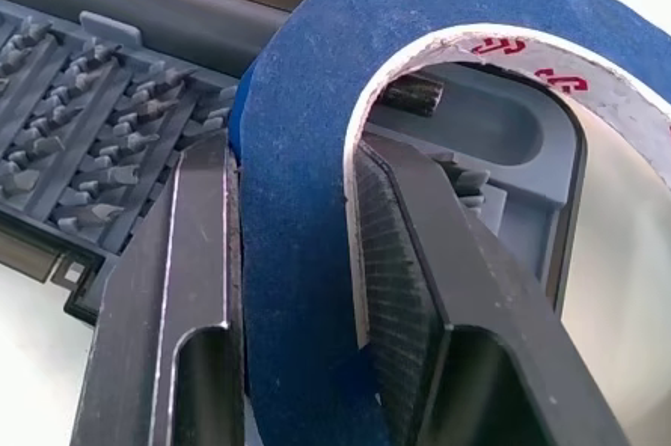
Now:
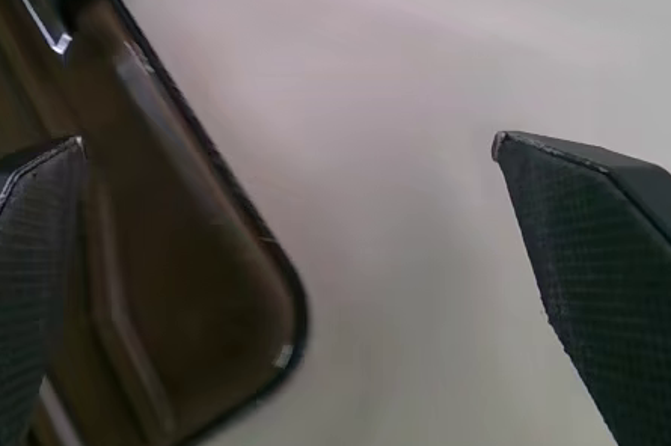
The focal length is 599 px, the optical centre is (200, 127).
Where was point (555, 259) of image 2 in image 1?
on the gripper
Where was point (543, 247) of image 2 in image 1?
on the gripper
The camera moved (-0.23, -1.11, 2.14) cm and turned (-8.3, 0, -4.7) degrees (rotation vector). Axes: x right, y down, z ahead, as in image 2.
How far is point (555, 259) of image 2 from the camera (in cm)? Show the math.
Match in image 1: it moves with the camera, so can't triangulate
Estimated depth: about 8.4 cm
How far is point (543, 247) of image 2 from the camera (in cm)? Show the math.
Match in image 1: it moves with the camera, so can't triangulate
Estimated depth: about 8.7 cm
